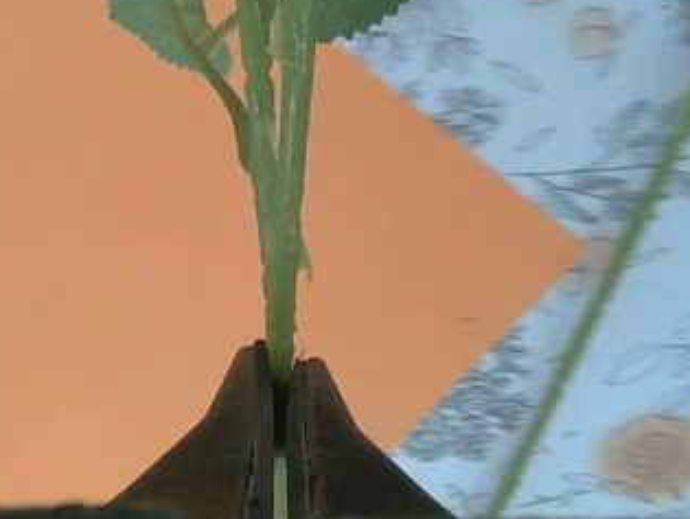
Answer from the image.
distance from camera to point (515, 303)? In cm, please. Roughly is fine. Somewhere near 26 centimeters.
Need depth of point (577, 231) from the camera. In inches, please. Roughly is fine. Depth: 10 inches.
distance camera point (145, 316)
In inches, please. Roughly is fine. Roughly 11 inches.
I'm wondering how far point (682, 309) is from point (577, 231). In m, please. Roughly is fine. I'd say 0.04 meters.
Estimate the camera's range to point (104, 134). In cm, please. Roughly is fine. Roughly 26 centimeters from the viewpoint.
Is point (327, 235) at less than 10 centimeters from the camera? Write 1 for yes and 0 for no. 0
